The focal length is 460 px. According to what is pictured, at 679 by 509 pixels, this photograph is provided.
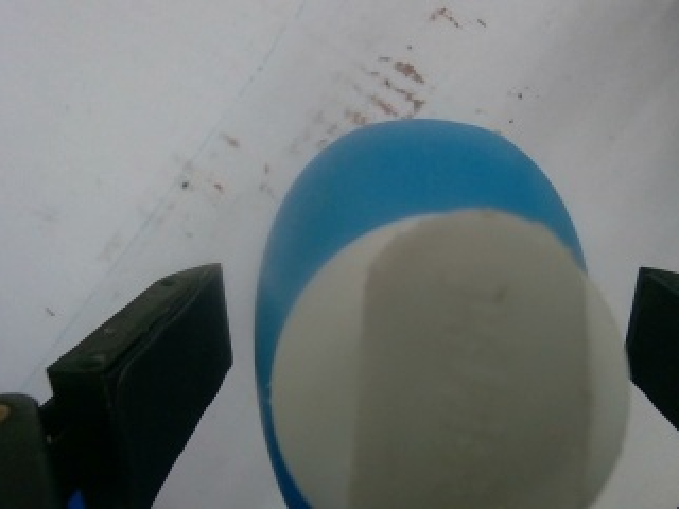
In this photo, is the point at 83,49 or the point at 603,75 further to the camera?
the point at 83,49

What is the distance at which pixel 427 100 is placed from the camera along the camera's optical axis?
0.221 metres

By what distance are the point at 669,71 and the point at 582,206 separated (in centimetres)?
7.9

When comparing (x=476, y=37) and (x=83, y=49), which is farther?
(x=83, y=49)

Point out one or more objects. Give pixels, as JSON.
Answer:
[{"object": "white cap", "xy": [459, 359]}]

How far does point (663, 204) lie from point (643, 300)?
0.163 metres

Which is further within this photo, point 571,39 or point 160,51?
point 160,51

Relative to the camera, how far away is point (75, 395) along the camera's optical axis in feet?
0.204

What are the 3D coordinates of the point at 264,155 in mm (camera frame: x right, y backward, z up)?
(-36, -229, 48)

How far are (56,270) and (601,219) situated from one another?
10.65 inches

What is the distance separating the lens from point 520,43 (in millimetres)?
217

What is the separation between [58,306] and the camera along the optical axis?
0.239m

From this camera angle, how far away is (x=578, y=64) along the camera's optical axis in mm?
214

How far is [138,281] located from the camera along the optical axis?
0.771ft

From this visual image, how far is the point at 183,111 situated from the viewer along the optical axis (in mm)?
233

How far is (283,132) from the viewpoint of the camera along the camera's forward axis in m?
0.228

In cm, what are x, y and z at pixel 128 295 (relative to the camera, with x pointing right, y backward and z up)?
(-10.4, -23.6, -2.0)
